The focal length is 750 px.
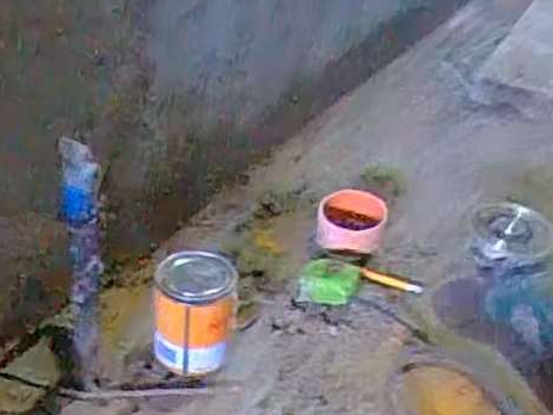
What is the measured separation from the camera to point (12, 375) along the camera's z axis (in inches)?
28.16

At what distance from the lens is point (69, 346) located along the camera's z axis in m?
0.72

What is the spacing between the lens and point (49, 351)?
717 mm

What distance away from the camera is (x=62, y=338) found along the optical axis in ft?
2.35

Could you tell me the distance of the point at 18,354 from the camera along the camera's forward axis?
0.71 metres

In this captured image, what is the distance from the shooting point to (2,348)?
70.1 cm

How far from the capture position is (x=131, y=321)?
28.89 inches
